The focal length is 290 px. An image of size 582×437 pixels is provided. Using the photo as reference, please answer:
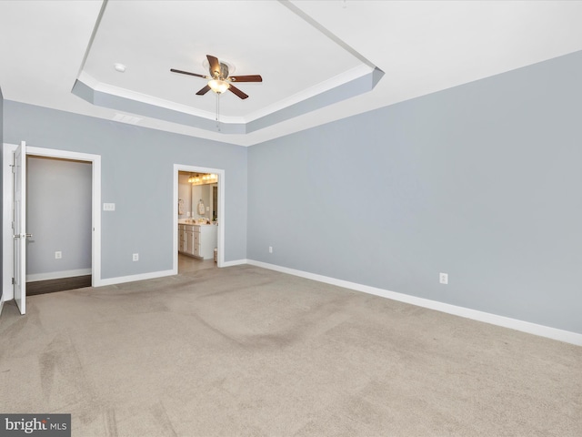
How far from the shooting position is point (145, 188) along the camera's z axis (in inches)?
197

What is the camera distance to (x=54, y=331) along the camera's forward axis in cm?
284

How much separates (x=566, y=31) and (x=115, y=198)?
19.1 ft

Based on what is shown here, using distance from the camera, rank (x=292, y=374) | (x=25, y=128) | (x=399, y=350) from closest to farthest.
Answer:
(x=292, y=374)
(x=399, y=350)
(x=25, y=128)

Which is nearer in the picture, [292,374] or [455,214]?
[292,374]

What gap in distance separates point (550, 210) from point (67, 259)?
287 inches

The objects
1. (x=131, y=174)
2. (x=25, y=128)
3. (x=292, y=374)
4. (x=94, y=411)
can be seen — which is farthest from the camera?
(x=131, y=174)

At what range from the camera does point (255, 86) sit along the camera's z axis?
4016mm

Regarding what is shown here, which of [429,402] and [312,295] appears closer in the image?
[429,402]

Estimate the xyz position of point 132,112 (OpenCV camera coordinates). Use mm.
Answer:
(-2395, -1599, 4309)

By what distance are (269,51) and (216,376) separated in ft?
10.3

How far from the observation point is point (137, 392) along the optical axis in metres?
1.91

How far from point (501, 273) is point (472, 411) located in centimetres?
184

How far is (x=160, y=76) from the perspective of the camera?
12.1ft

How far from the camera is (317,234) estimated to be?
5.02 meters

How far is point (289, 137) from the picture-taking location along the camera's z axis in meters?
5.49

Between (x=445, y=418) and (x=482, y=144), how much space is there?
280 cm

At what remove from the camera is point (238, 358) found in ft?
7.80

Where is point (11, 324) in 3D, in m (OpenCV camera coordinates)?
(-2.94, 1.11, 3.00)

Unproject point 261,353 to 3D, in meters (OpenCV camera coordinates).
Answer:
(-0.25, 1.16, 2.46)

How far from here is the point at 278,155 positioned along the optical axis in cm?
572

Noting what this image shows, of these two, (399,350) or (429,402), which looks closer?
(429,402)

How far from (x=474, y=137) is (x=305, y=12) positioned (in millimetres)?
2357
